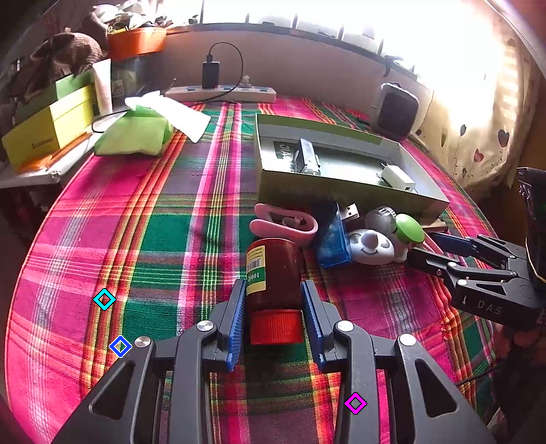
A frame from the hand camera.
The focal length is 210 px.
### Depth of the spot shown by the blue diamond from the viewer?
88 millimetres

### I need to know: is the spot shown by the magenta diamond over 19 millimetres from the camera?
yes

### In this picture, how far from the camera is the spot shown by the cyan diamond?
104 millimetres

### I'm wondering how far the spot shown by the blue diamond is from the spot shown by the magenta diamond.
127 millimetres

